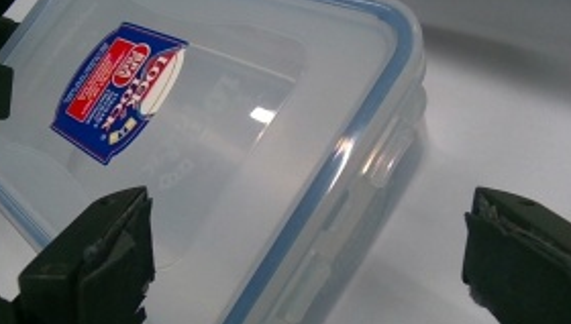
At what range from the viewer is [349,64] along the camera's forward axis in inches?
4.99

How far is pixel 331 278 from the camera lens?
17.3cm

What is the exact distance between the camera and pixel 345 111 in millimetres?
121

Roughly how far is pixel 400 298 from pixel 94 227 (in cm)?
12.1

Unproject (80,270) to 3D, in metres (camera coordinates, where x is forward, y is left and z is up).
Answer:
(0.064, 0.030, -0.016)

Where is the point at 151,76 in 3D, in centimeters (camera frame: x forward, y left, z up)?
(15.6, 4.7, 3.0)

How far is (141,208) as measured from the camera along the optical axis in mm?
85

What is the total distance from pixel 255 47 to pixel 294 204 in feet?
0.183

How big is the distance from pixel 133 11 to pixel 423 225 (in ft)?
0.462

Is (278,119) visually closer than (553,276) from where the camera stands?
No

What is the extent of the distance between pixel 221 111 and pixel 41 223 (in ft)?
0.246

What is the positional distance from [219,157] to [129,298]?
0.059 metres

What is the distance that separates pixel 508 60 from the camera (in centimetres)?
18.5

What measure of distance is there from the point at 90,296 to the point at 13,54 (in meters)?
0.189

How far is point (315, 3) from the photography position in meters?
0.141

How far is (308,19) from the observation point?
0.139 metres

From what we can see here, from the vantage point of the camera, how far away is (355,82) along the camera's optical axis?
0.406ft

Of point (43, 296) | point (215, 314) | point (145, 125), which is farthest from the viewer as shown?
point (145, 125)

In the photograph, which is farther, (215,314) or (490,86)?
(490,86)

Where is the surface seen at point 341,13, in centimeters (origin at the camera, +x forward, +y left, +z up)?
(13.5, -1.7, 4.4)

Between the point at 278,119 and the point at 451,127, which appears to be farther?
the point at 451,127

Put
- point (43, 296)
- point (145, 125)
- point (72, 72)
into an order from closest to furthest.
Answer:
point (43, 296), point (145, 125), point (72, 72)

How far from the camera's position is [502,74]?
7.22 inches
